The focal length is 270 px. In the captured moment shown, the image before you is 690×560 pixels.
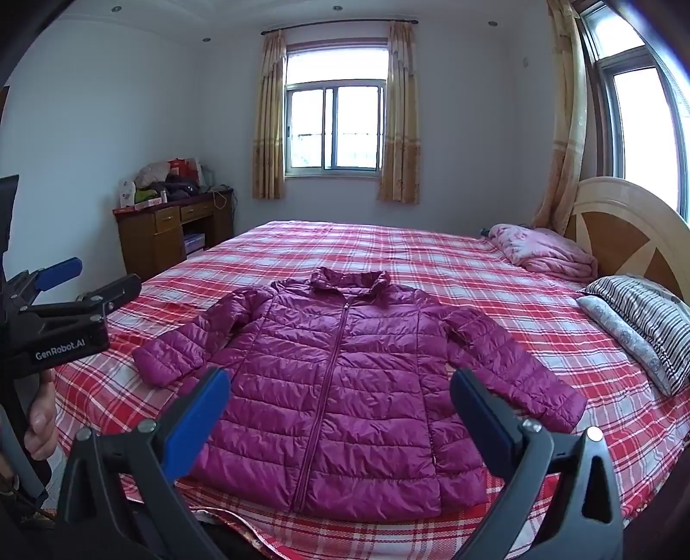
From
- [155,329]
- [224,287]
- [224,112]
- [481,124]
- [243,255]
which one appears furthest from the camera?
[224,112]

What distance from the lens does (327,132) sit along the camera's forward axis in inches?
88.05

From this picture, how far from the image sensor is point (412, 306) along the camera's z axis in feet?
1.910

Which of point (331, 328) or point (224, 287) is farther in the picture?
point (224, 287)

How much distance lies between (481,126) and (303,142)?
175.3cm

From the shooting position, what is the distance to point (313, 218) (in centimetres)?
252.8

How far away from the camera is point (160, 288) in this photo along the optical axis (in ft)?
2.285

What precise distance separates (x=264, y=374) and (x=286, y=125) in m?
2.671

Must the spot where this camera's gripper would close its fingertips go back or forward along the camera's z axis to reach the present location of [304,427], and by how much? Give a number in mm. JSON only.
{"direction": "forward", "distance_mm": 185}

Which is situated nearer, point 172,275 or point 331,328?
point 331,328

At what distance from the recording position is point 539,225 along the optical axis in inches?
51.30

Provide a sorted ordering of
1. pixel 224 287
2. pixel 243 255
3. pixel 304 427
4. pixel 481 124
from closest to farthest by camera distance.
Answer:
pixel 304 427 < pixel 224 287 < pixel 243 255 < pixel 481 124

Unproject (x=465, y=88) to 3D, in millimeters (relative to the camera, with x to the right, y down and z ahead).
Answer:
(1193, -1903, 1675)

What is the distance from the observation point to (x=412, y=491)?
0.232 m

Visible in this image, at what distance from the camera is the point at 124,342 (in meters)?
0.433

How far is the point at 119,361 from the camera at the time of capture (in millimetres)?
382

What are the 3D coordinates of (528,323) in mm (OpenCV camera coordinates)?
(507, 78, 565)

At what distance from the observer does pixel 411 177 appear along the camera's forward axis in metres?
2.089

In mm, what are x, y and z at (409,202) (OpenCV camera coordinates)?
(647, -814, 2185)

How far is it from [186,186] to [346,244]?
1.744 m

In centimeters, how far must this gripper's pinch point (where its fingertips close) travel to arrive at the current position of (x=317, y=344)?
35.3

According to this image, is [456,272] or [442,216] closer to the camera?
[456,272]

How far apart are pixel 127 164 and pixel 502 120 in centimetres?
344.5

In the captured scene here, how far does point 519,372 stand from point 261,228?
1494 millimetres

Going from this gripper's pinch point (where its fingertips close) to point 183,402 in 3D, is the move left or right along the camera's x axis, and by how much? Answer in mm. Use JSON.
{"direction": "left", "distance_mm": 58}

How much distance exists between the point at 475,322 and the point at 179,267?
3.242 ft

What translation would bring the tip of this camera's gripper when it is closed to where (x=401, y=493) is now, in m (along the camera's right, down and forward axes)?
(0.073, 0.192, 0.103)
